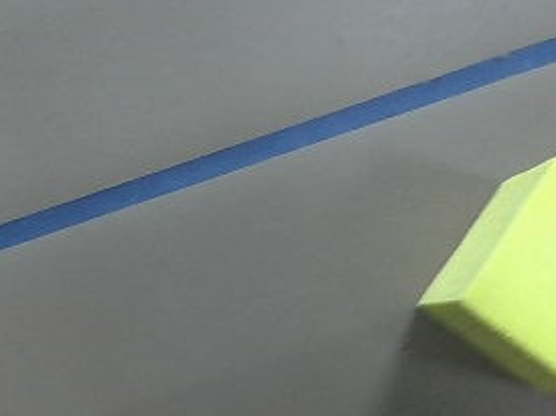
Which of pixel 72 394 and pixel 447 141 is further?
pixel 447 141

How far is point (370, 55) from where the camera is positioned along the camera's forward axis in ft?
1.307

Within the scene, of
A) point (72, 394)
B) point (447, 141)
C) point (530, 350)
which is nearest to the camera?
point (530, 350)

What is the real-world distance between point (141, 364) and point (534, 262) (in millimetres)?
154

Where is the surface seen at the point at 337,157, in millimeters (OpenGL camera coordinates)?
(24, 20, -391)

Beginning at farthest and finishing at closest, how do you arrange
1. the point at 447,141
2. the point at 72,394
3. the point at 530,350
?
the point at 447,141 > the point at 72,394 > the point at 530,350

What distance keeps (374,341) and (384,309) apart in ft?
0.045

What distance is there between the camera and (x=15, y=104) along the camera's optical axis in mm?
380

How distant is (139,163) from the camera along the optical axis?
382 mm

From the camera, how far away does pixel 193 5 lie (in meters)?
0.394

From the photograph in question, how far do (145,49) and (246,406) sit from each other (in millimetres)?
151

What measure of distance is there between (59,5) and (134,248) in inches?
4.12

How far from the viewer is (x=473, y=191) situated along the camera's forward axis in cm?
39.5

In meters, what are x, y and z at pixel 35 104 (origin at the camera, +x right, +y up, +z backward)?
(-0.098, 0.042, -0.381)

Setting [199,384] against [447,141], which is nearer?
[199,384]

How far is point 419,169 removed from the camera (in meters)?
0.394

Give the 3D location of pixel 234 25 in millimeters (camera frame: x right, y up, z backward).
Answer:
(-18, 75, -394)

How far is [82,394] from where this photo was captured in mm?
367

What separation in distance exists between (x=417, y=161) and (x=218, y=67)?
90 millimetres

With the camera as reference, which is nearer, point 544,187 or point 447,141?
point 544,187

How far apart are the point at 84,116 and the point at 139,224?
1.94 inches

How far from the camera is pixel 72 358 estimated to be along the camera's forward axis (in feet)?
1.210

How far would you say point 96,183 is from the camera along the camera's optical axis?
1.245 ft
